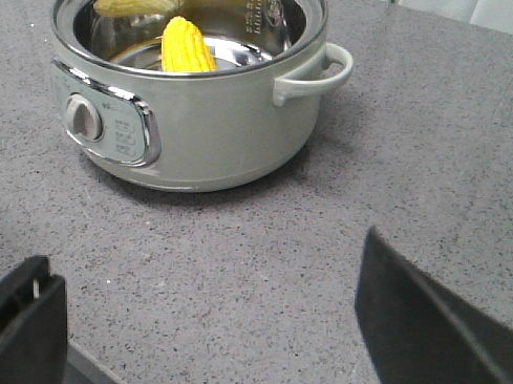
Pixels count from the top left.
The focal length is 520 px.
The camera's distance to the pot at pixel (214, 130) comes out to thirty-nine centimetres.
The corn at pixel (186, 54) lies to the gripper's left.
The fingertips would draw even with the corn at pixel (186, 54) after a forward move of thirty-seven centimetres.
